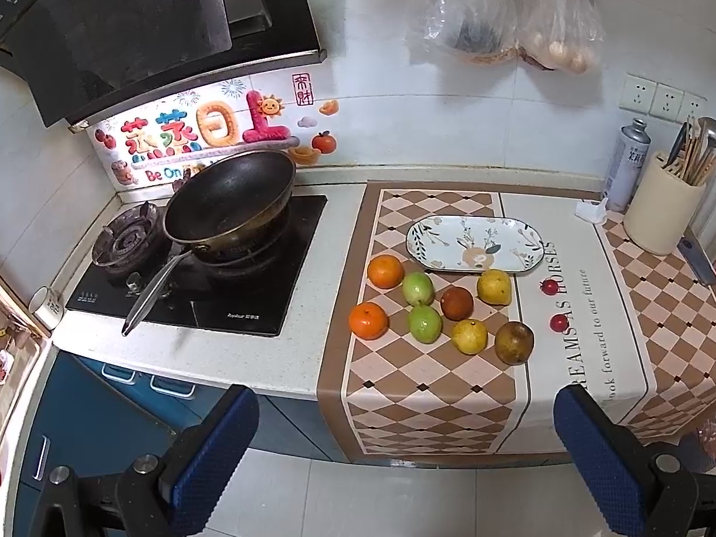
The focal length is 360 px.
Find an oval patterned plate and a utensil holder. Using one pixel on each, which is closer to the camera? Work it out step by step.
Oval patterned plate: at (446, 244), depth ≈ 72.4 cm
Utensil holder: at (664, 204), depth ≈ 61.0 cm
Comparison: 61.0 < 72.4
Closer to the camera: utensil holder
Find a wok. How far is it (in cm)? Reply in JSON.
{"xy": [224, 207], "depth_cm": 74.8}
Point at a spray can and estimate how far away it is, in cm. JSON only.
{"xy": [631, 149], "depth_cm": 66.5}
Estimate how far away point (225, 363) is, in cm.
56.6
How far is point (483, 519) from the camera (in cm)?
100.5
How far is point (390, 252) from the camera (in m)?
0.727
